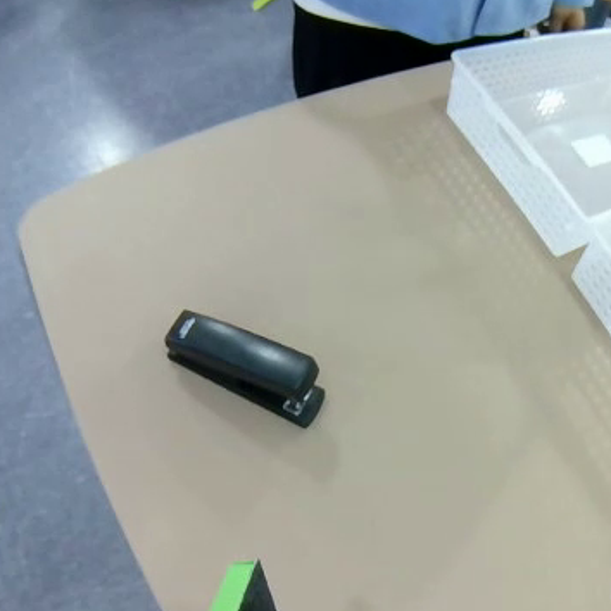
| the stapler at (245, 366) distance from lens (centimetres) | 40.6 |
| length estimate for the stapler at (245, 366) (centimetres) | 12.0 |
